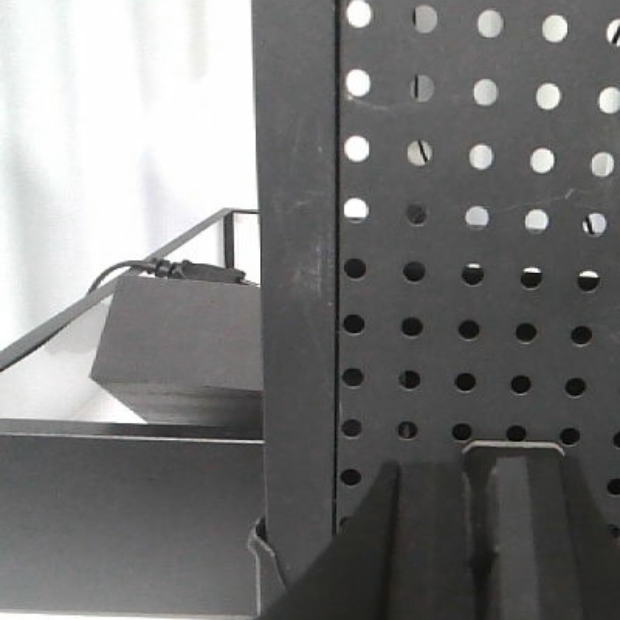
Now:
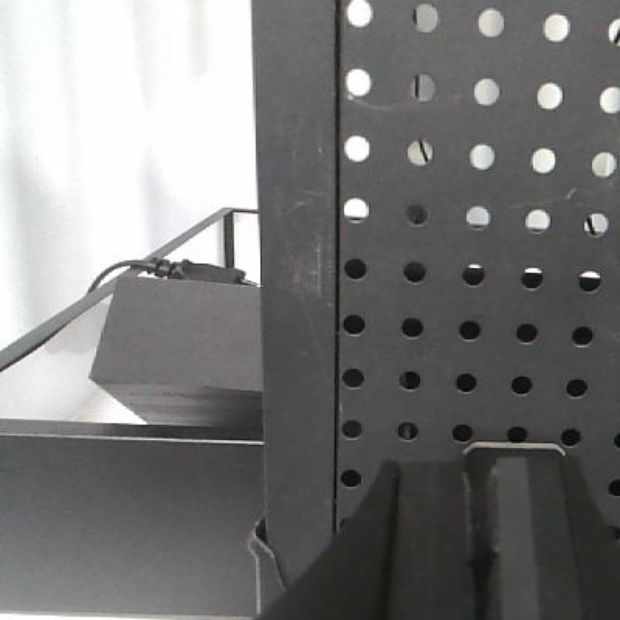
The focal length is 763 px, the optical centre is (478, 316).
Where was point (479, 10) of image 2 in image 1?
[478, 10]
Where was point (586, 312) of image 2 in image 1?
[585, 311]
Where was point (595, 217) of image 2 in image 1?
[594, 217]
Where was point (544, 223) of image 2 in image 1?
[543, 223]
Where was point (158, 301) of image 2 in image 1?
[158, 301]
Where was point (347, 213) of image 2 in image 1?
[347, 212]
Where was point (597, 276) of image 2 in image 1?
[596, 276]
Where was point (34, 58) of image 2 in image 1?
[34, 58]
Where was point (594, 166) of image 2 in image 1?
[592, 166]
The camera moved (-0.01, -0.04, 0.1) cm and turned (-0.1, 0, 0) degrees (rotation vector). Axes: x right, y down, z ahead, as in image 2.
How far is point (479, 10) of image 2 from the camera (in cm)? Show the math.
In image 1: (478, 10)
Lens distortion: small
Without the rotation = (478, 10) rotated by (0.1, 0, 0) degrees = (478, 8)
Parallax in y = 8 - 10 = -2 px, too small to triangulate
Depth ~ 18.1 cm
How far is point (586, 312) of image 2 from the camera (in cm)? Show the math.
In image 1: (585, 311)
Lens distortion: small
Without the rotation = (585, 311) rotated by (0.1, 0, 0) degrees = (585, 310)
Parallax in y = 310 - 312 = -2 px, too small to triangulate
Depth ~ 20.7 cm
